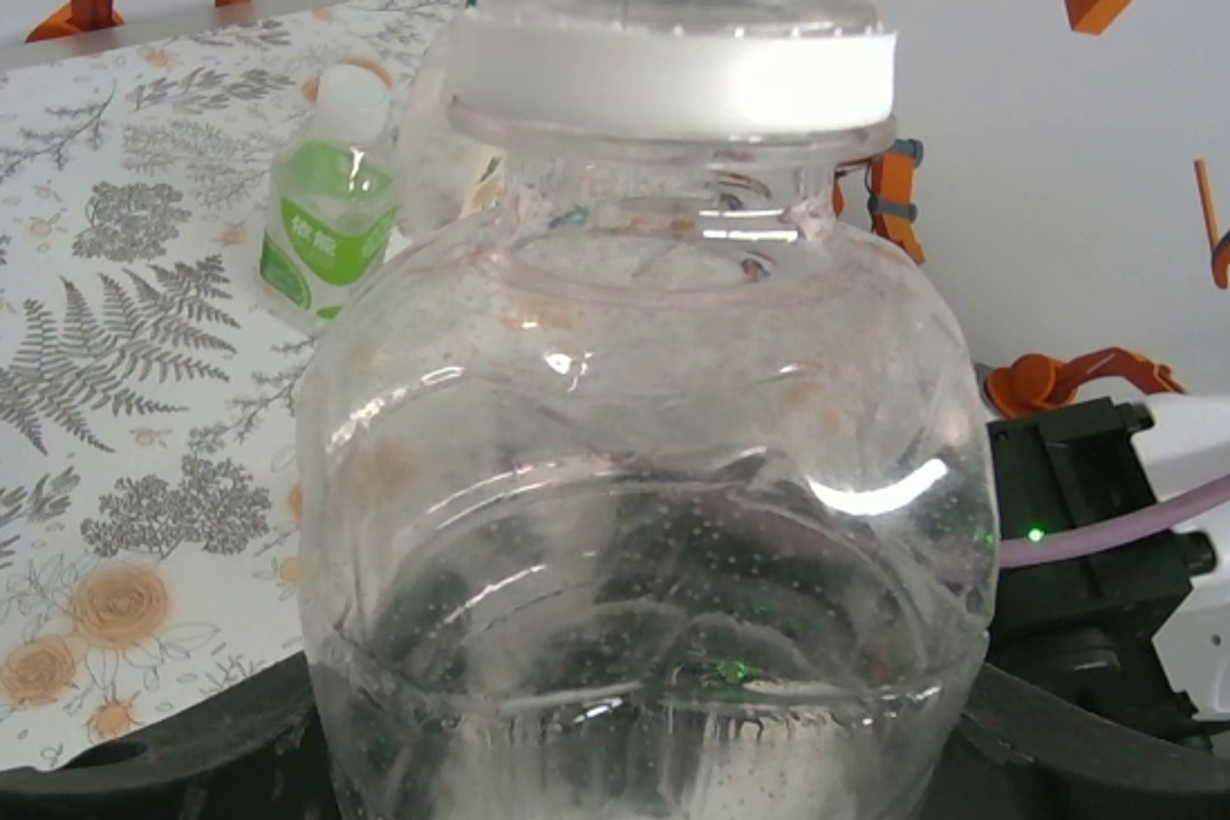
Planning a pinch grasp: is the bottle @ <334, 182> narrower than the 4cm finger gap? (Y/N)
N
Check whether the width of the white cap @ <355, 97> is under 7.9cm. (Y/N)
Y
